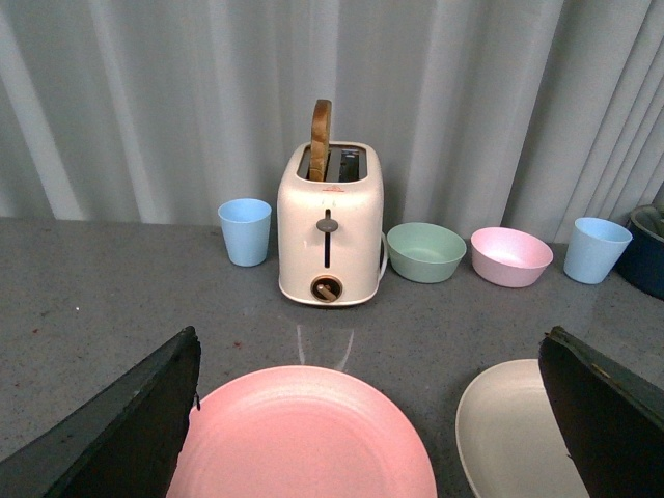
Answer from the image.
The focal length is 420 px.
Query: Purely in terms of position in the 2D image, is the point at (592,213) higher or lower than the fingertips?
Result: Higher.
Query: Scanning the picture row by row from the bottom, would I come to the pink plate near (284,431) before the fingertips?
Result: Yes.
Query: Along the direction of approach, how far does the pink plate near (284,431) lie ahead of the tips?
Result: 185 mm.
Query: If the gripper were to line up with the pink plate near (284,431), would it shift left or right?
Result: Left.
